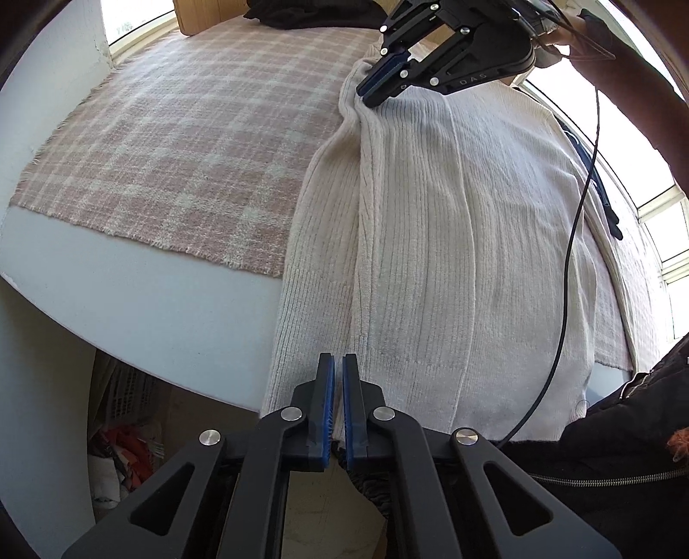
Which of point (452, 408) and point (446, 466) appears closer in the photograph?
point (446, 466)

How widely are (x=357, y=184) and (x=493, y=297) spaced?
0.103 meters

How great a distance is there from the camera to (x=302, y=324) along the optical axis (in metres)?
0.118

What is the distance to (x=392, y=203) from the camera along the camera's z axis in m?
0.144

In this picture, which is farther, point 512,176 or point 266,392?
point 512,176

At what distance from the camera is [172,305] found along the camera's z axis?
0.111m

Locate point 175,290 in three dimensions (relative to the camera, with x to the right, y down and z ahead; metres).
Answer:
(-0.083, 0.000, 0.114)

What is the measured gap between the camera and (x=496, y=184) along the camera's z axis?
6.91 inches

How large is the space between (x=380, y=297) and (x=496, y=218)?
0.370 ft

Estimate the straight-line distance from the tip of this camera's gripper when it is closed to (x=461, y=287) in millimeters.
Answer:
74

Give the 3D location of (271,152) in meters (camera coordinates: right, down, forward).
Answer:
(-0.045, -0.088, 0.148)

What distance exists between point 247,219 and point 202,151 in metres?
0.071

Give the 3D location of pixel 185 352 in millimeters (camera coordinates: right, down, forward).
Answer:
(-74, 29, 107)

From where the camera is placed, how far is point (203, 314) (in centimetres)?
11.4

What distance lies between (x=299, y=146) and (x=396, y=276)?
0.342 feet

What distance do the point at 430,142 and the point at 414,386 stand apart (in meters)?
0.172

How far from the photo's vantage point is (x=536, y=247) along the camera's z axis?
0.162 metres

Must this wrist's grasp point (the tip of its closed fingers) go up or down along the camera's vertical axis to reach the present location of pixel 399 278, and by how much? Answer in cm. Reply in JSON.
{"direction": "up", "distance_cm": 4.1}

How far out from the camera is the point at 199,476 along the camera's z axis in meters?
0.045

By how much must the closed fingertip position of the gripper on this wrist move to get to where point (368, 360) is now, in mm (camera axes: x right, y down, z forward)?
(12, -4, -16)

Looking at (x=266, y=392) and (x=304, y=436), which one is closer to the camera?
(x=304, y=436)

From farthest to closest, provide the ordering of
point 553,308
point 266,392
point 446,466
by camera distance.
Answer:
point 553,308, point 266,392, point 446,466

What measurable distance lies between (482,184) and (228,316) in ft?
0.640

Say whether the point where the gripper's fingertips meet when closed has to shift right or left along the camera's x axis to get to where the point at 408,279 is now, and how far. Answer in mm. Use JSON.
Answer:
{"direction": "right", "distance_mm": 33}

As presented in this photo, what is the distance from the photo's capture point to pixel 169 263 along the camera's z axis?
11.6 centimetres

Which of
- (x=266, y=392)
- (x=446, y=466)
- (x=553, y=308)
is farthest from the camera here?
(x=553, y=308)

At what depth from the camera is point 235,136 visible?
148 mm
